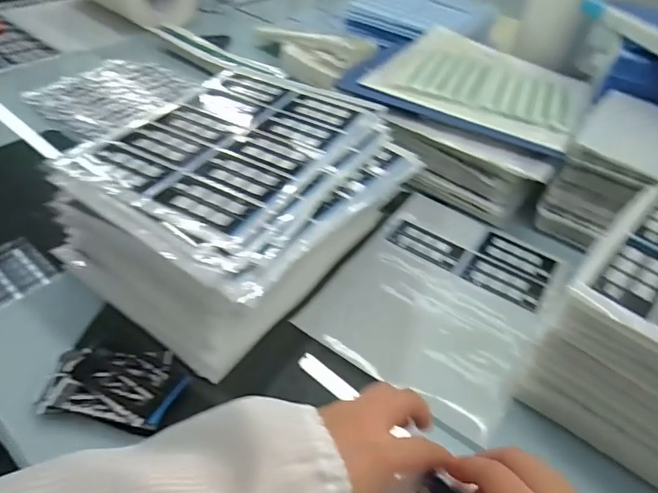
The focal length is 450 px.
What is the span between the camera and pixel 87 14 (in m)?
0.96

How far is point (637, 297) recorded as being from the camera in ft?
1.11

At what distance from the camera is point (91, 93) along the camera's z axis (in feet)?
2.31

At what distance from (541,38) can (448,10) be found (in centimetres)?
18.0

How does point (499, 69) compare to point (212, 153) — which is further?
point (499, 69)

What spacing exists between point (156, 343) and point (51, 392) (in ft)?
0.28

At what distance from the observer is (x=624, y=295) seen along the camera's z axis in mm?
338

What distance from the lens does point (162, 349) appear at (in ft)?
1.33

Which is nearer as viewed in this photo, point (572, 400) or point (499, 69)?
point (572, 400)

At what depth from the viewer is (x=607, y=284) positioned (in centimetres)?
34.8

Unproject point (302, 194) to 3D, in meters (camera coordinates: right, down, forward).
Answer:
(-0.025, -0.049, 0.422)

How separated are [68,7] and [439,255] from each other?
3.202 ft

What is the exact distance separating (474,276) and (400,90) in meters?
0.27

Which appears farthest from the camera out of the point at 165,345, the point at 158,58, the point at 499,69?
the point at 158,58

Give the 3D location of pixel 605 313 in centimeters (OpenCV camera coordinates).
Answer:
(20.7, 5.0, 33.3)

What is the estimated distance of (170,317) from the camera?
39.6 cm

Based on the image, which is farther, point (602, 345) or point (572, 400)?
point (572, 400)

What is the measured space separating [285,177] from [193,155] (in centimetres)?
9.7

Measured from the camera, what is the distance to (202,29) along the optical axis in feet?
3.33

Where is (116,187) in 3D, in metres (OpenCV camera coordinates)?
(-0.187, -0.052, 0.399)

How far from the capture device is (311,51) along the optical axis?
2.626 feet

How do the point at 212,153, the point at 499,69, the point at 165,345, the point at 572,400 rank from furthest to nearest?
the point at 499,69
the point at 212,153
the point at 165,345
the point at 572,400

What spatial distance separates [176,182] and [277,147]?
111 millimetres
